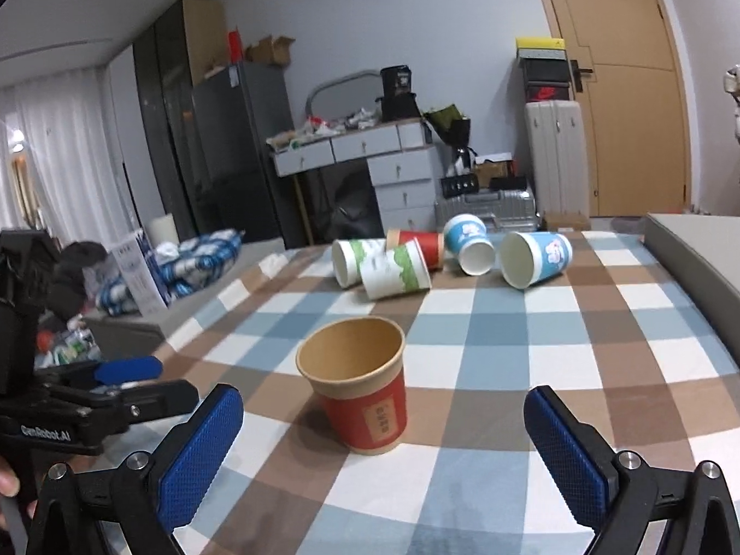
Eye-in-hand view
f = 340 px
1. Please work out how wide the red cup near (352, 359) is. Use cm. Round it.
roughly 6 cm
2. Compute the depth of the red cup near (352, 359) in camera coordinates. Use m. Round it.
Depth: 0.25 m.
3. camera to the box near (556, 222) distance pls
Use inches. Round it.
The depth is 56 in.
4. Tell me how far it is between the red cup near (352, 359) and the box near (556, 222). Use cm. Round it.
That's roughly 148 cm.
